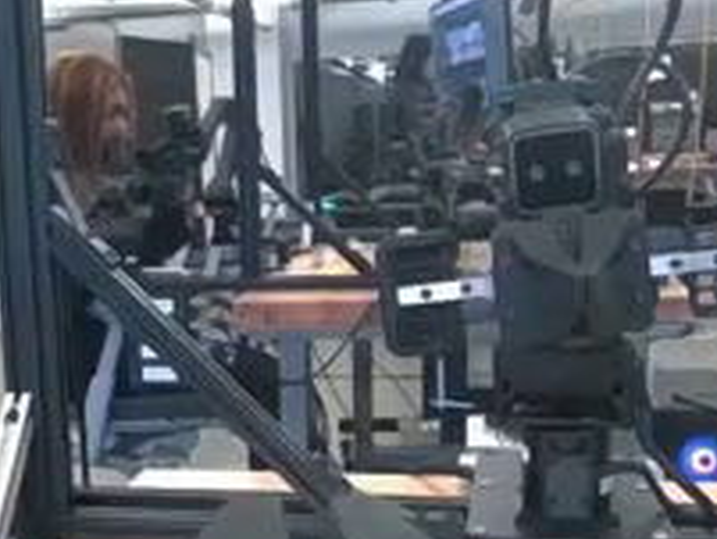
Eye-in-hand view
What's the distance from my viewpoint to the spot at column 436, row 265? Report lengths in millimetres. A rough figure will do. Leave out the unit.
669
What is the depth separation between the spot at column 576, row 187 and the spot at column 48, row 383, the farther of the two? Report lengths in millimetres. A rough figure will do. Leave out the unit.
99
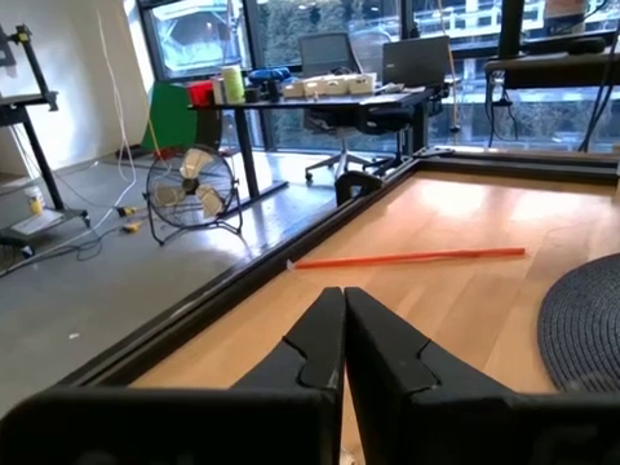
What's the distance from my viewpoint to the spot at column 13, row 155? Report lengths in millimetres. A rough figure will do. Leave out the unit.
4122
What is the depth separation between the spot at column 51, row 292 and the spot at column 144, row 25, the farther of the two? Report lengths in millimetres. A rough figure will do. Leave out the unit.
2489
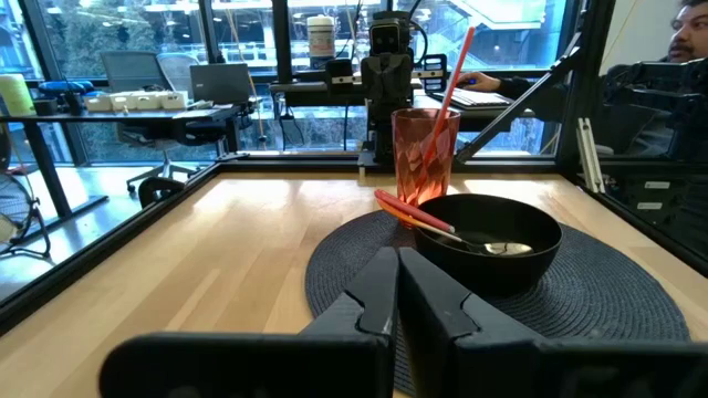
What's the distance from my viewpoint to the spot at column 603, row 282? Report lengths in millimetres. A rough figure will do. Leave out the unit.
377
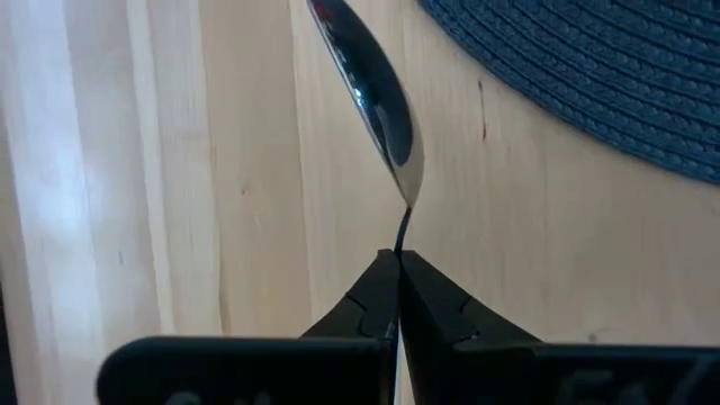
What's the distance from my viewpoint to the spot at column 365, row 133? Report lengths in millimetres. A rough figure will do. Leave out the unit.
144
